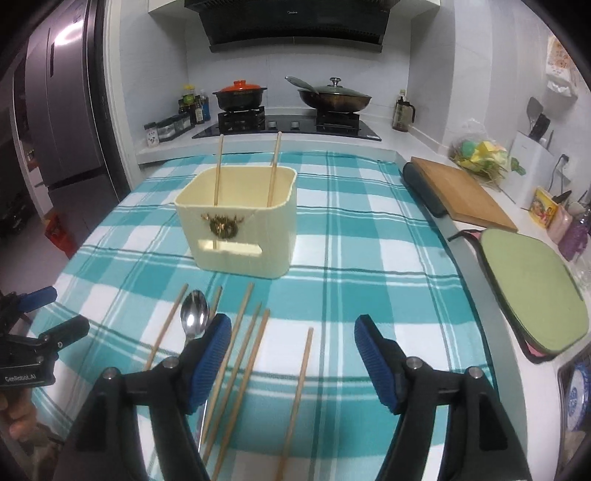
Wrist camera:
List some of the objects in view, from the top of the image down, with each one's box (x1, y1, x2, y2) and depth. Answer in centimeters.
1. black pot: [285, 76, 372, 112], 69.9 cm
2. black pot: [213, 80, 267, 111], 76.4 cm
3. black gas stove: [192, 107, 381, 141], 85.2 cm
4. wooden cutting board: [411, 157, 518, 232], 37.9 cm
5. cream plastic basket: [175, 166, 297, 278], 28.3 cm
6. wooden chopstick: [202, 283, 254, 443], 21.4 cm
7. metal spoon: [180, 290, 209, 342], 26.7 cm
8. wooden chopstick: [211, 309, 270, 481], 19.2 cm

